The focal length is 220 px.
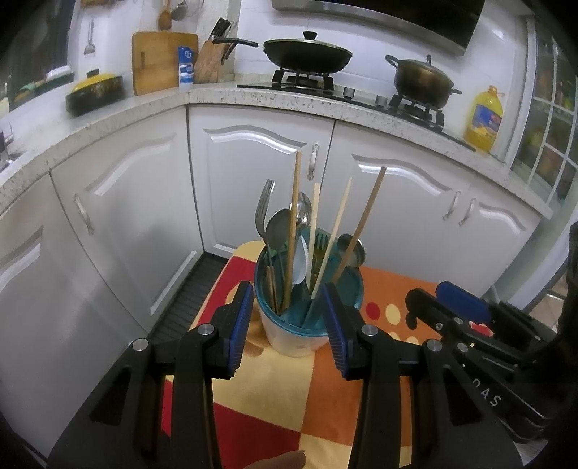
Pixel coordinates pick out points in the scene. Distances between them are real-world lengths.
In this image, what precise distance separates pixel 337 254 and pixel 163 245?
0.637m

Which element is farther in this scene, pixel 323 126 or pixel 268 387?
pixel 323 126

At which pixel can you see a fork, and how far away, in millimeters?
(262, 209), 217 millimeters

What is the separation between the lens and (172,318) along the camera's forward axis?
2.515ft

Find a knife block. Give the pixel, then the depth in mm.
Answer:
(210, 61), 708 mm

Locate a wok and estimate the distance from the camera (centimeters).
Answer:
[307, 54], 53.5 centimeters

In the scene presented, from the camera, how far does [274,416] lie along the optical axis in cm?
21.1

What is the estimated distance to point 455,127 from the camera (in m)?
0.786

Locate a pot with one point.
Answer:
[423,78]

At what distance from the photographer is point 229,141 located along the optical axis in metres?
0.615

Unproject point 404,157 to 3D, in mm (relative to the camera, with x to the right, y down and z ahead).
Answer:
(318, -211, 506)

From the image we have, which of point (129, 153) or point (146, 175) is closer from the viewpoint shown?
point (129, 153)

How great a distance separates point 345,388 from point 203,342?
0.879 ft

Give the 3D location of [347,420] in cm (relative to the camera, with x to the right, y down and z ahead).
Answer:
(8.1, 24.2, 20.8)

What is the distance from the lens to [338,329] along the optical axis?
8.2 centimetres

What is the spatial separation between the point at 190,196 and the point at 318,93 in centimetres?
56.9

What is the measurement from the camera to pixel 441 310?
4.30 inches

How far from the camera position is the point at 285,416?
8.33 inches

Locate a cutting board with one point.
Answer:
[163,61]

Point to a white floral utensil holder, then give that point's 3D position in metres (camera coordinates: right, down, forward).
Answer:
[294,334], at (0.009, 0.093, 0.197)

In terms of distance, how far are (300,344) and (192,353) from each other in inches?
7.10

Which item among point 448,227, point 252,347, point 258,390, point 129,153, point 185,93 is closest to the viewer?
point 258,390

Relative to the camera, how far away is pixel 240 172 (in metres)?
0.680
